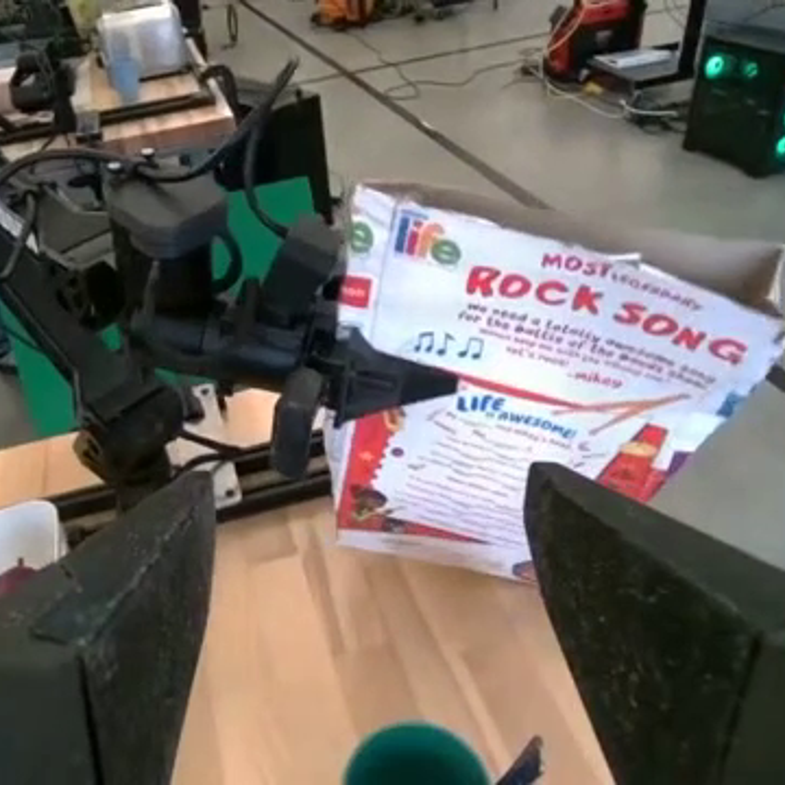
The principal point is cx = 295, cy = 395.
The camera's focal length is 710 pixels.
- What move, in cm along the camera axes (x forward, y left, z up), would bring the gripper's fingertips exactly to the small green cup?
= (28.7, -5.7, -18.5)
